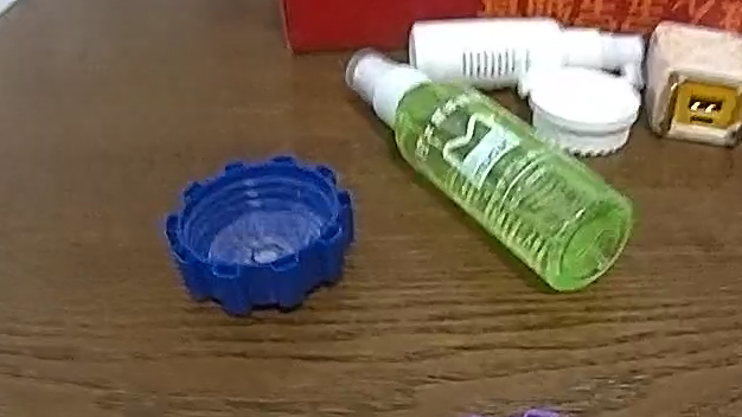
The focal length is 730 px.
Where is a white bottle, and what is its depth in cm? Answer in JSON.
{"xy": [490, 49], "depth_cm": 27.2}
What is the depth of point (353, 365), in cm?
18.9
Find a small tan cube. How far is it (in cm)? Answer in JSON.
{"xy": [703, 84], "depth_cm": 25.3}
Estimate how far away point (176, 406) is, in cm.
17.8
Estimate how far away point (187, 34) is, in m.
0.340
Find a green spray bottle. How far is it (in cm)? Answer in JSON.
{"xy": [513, 173], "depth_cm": 20.2}
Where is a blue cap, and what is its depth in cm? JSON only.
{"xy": [258, 235], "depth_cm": 21.1}
